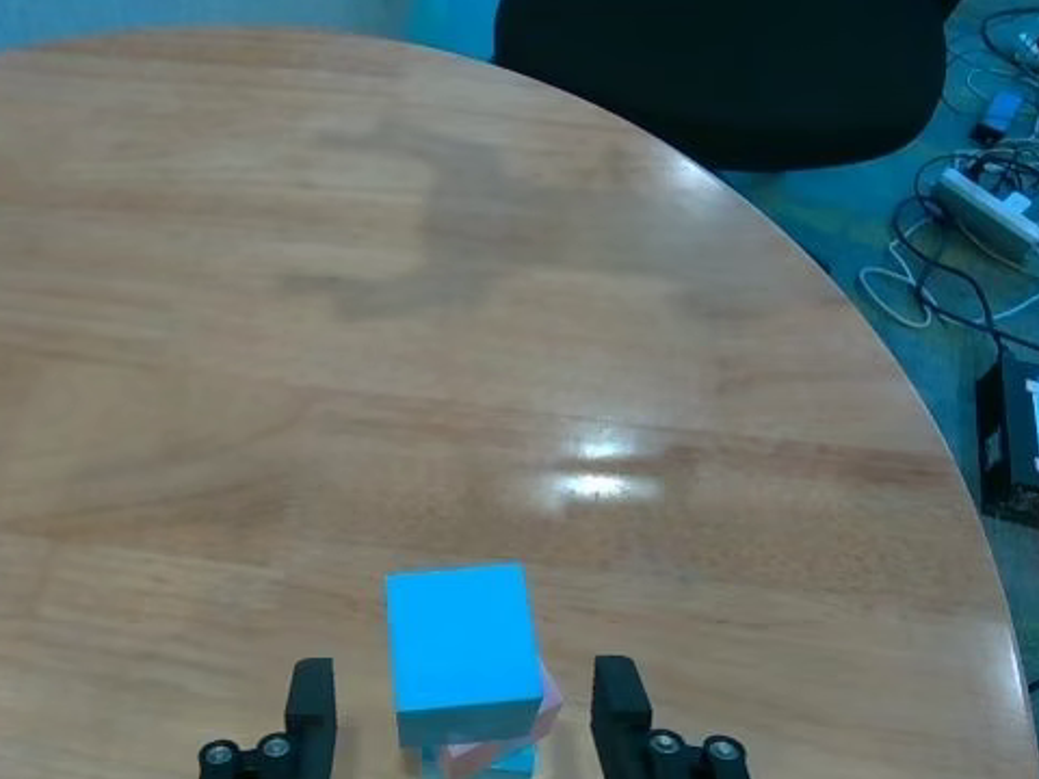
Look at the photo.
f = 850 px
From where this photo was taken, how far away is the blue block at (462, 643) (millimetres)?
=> 166 mm
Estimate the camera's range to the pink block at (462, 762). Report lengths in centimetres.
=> 19.9 cm
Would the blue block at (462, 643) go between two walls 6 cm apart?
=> Yes
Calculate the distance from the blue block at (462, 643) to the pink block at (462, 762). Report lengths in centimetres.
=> 4.8 cm
